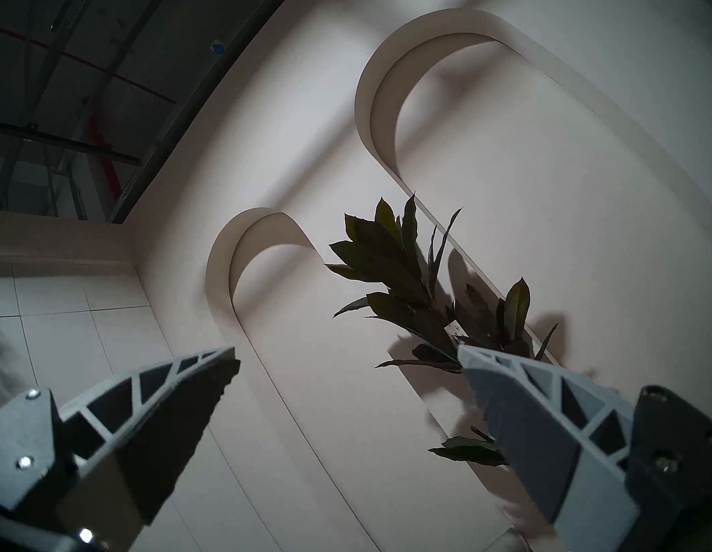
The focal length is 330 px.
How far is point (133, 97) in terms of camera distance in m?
2.844

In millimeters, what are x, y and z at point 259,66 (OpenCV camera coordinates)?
(-557, -1205, 1740)

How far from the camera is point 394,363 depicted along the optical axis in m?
1.113

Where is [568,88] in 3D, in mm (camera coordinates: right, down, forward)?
(882, -768, 1194)

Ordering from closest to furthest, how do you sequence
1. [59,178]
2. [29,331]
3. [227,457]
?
[29,331] → [227,457] → [59,178]

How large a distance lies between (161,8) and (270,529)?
4084mm

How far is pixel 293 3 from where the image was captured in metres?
1.642

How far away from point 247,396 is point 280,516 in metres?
0.671

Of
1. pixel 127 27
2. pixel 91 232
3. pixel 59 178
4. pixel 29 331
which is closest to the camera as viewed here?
pixel 29 331

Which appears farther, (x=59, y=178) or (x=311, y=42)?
(x=59, y=178)

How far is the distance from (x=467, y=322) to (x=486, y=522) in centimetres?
100.1

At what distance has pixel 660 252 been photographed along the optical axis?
1093 mm

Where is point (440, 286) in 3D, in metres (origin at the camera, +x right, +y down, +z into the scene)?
(0.332, 0.044, 1.294)

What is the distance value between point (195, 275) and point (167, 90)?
83.12 inches

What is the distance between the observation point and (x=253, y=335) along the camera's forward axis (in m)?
1.976

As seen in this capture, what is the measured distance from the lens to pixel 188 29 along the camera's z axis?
2.399m

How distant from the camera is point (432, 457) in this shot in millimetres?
1481

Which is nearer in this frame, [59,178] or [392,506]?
[392,506]

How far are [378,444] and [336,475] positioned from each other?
0.338 meters

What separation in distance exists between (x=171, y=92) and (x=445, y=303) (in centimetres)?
318.5

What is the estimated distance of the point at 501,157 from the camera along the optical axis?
4.472ft

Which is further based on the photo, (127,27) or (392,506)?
(127,27)

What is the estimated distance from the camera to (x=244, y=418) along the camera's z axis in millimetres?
1742
